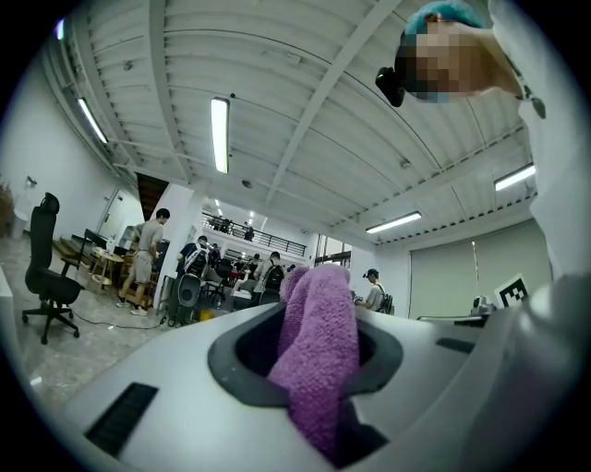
[request] I need to know: is point (x=268, y=177) over 1 m from the camera? Answer yes or no.
[reply] Yes
[request] How far off is point (x=322, y=191) from whoever took this picture?
[reply] 2.50 m
[request] If you stretched a string from point (x=267, y=137) straight to point (x=291, y=109), how long would it be?
[reply] 0.53 m
[request] Looking at this photo, what's the depth of point (x=361, y=190)?
[reply] 2.23 m
[request] Work out how far point (x=297, y=122) is from the camera's viewpoint.
[reply] 1.36 m
